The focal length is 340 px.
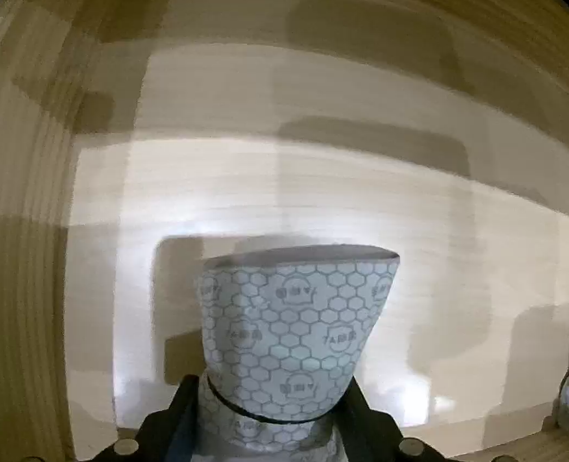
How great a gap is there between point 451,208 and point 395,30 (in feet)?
0.297

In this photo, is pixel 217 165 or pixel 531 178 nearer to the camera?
pixel 217 165

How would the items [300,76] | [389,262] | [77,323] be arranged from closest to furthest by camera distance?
1. [389,262]
2. [77,323]
3. [300,76]

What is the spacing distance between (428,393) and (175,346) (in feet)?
0.351

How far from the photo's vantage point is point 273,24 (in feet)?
0.418

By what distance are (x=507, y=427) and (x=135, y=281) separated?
195 millimetres

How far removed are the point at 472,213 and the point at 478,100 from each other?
6.2cm

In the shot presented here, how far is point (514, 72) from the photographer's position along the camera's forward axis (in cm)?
15.0

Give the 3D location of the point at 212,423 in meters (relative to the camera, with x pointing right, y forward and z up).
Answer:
(-0.021, 0.083, -0.054)

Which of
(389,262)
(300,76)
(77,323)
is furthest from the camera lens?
(300,76)

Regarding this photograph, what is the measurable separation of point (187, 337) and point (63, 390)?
0.058 meters

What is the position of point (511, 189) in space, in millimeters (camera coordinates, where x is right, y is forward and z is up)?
(114, 141, 26)

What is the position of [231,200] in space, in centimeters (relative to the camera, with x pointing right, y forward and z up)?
(-1.8, 11.7, 1.1)

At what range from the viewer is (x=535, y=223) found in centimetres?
14.3

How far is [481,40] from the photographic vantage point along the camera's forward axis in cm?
14.8

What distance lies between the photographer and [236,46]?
4.88 inches

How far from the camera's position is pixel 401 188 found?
5.06 inches

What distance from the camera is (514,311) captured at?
0.135 metres

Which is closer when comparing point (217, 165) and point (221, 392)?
point (221, 392)

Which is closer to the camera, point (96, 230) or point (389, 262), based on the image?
point (389, 262)

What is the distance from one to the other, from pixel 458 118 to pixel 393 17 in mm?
61

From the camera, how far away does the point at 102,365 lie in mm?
101

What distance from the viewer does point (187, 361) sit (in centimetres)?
10.7
